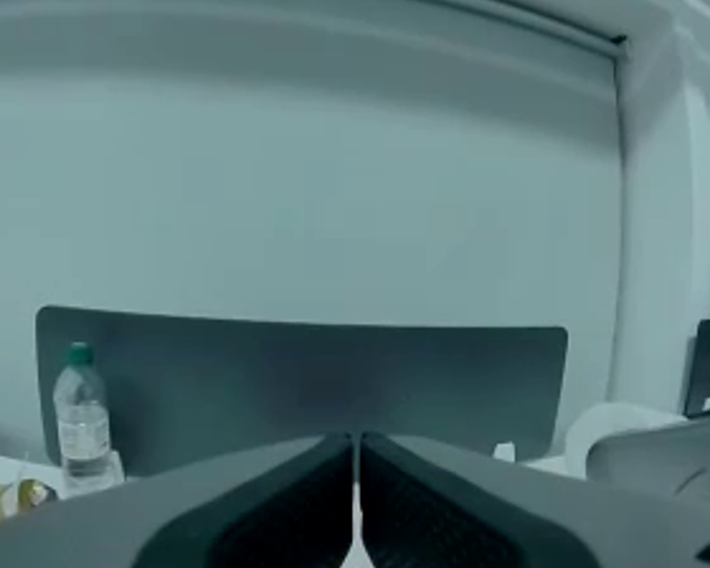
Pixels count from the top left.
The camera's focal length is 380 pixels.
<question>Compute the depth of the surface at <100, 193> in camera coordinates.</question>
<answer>The depth is 69.9 centimeters.</answer>
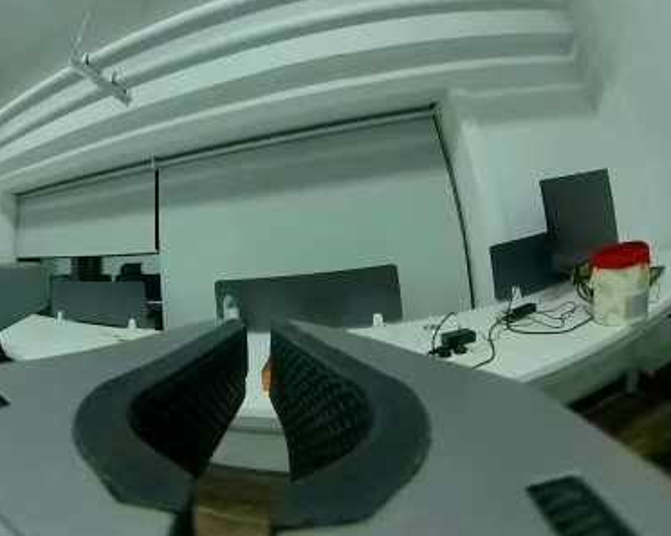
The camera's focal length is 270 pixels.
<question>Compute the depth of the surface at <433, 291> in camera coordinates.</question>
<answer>The depth is 151.2 centimeters.</answer>
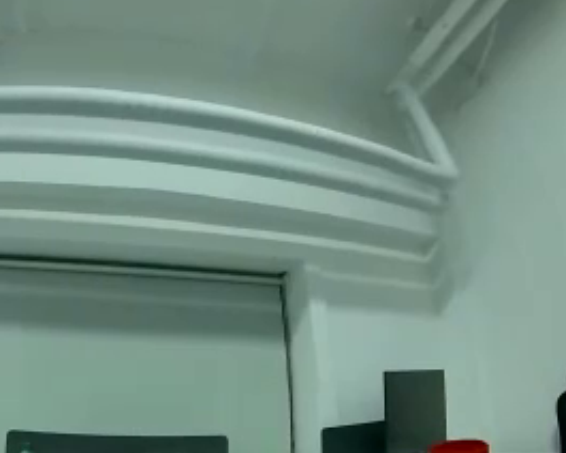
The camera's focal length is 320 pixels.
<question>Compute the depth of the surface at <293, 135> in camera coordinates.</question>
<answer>The depth is 126.8 centimeters.</answer>
